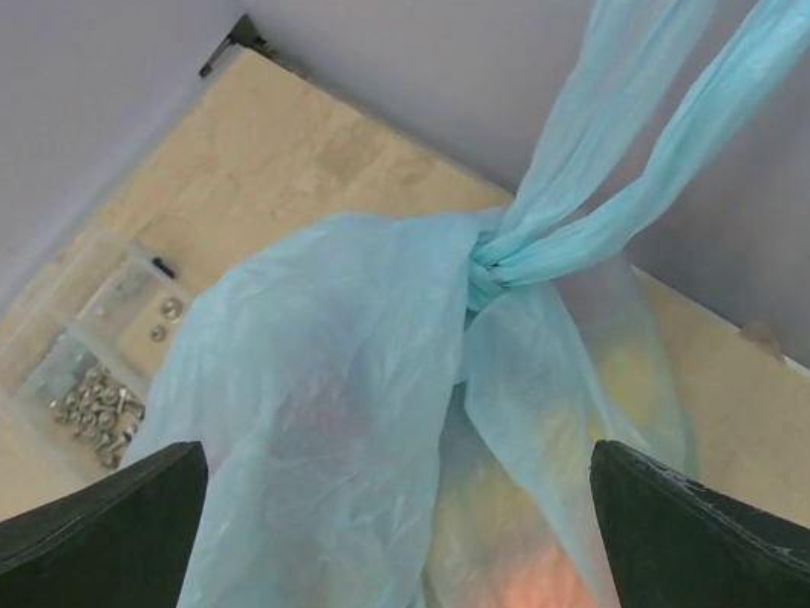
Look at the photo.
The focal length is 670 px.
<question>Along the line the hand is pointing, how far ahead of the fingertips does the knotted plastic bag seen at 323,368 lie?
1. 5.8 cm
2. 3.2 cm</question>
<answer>1</answer>
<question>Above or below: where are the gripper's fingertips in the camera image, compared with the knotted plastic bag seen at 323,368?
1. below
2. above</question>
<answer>1</answer>
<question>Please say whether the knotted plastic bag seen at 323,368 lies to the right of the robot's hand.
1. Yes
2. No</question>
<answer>2</answer>
